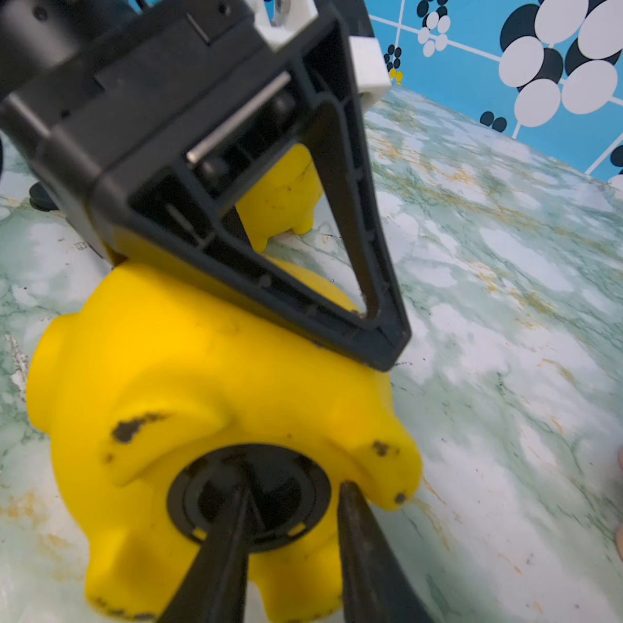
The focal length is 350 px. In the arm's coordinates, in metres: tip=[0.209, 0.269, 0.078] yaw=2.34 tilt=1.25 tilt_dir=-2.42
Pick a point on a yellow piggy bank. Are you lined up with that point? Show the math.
Yellow piggy bank: pixel (165, 379)
Going straight down, the gripper lands at: (285, 503)
Error right in the picture ≈ -0.031 m
Error up in the picture ≈ 0.009 m
Picture right, in the arm's axes = (cos(yaw), sin(yaw)) = (cos(2.34), sin(2.34)) = (-0.696, 0.718)
Picture up, in the arm's axes = (-sin(yaw), cos(yaw)) = (-0.718, -0.696)
Move = error right × picture right + error up × picture up = -0.031 × (-0.696, 0.718) + 0.009 × (-0.718, -0.696) = (0.015, -0.029) m
New position = tip + move = (0.209, 0.269) + (0.015, -0.029) = (0.224, 0.240) m
Distance to move = √(0.015² + (-0.029)²) = 0.033 m
Lined up (within 0.02 m)? 0.033 ≥ 0.02, so no
